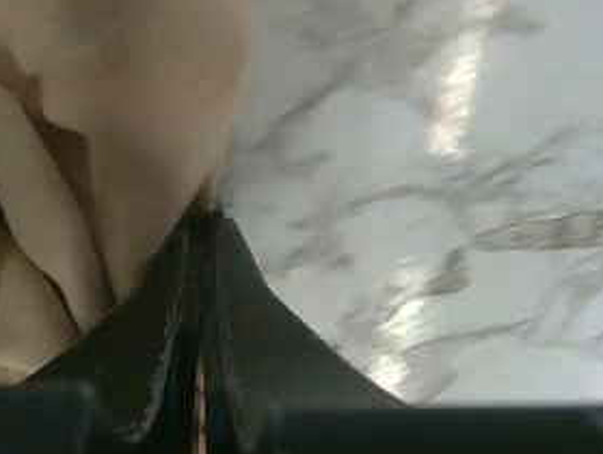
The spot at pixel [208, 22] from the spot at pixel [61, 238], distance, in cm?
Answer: 4.1cm.
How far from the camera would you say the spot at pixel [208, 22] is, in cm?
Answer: 11.6cm.
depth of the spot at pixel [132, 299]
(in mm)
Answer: 105mm.
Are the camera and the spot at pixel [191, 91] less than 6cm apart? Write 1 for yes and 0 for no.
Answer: 0
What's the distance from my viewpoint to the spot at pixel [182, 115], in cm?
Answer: 12.3cm.
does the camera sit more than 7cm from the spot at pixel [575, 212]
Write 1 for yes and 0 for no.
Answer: 1
